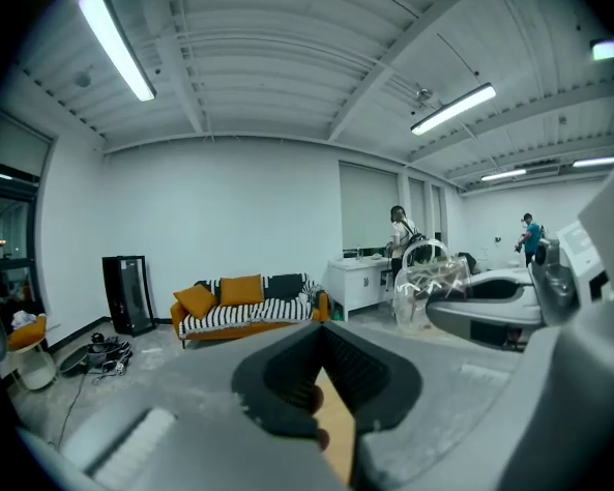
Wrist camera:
What is the direct line distance between the surface at (406, 212) and the person @ (402, 236)?
a. 3 ft b. 5 ft c. 1 ft d. 10 ft
b. 5 ft
Can you see whether the person @ (402, 236) or the surface at (343, 231) is farther from the camera?
a. the surface at (343, 231) b. the person @ (402, 236)
a. the surface at (343, 231)
How far apart, point to point, are the surface at (231, 218) and the surface at (304, 236)?
a. 3 ft b. 2 ft
a. 3 ft
Order the surface at (304, 236) and the surface at (410, 174) by distance to the camera: which is closest?
a. the surface at (410, 174) b. the surface at (304, 236)
b. the surface at (304, 236)
I want to know how far the surface at (231, 218) is from the camera.
a. 2 ft b. 6 ft c. 3 ft d. 1 ft
b. 6 ft
